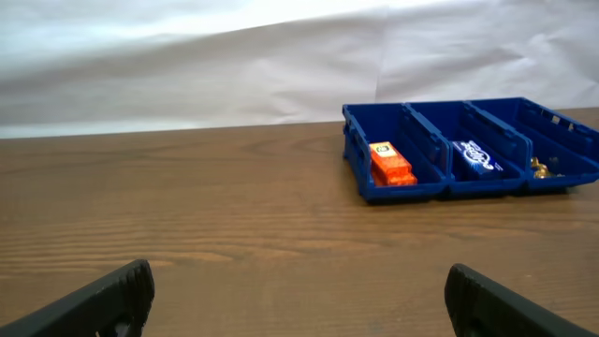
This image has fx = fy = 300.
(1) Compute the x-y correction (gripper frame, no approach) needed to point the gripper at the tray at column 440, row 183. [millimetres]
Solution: Aligning the claw with the tray at column 440, row 183 in the gripper frame takes 162 millimetres right and 104 millimetres down.
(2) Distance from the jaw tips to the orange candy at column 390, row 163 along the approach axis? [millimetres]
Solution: I'd say 296 millimetres.
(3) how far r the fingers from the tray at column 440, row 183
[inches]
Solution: I estimate 12.7 inches.
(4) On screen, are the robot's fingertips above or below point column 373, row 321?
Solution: In the frame, the robot's fingertips are above point column 373, row 321.
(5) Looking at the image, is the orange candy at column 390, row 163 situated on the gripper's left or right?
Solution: Hmm, right.
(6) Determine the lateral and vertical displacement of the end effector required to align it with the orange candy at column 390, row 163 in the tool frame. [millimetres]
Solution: The gripper should go 109 millimetres right and 97 millimetres down.
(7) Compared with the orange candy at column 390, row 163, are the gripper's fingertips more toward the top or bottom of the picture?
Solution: The gripper's fingertips are closer to the bottom edge than the orange candy at column 390, row 163.
